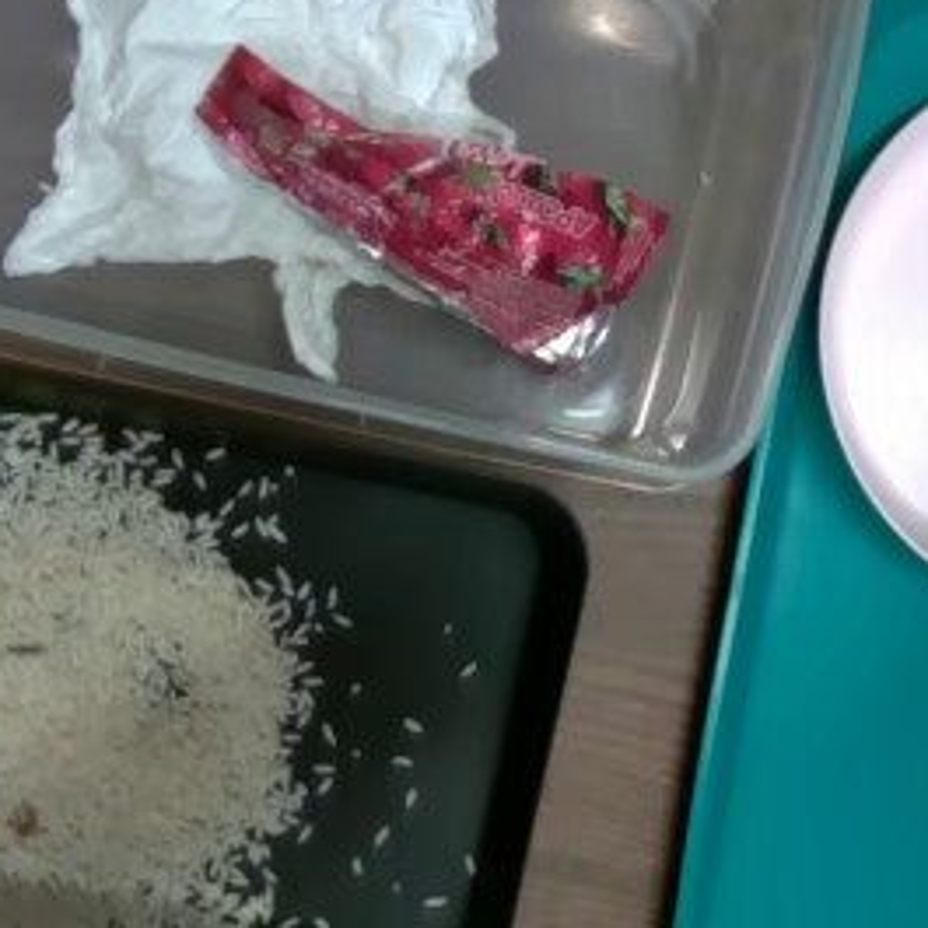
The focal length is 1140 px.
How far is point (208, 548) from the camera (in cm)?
36.7
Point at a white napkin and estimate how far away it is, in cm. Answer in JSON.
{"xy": [250, 29], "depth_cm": 33.2}
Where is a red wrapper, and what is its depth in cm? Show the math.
Position in the image: (439, 215)
Edge pixels: (206, 101), (624, 297)
Span in pixels = √((624 − 206)² + (297 − 101)²) = 462 px
Physical span ≈ 13.2 cm
Depth = focal length × physical span / span in pixels = 1140 × 13.2 / 462 = 32.6 cm
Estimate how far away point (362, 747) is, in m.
0.373
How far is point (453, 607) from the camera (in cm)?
37.6
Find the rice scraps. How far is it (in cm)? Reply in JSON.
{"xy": [36, 688], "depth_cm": 36.1}
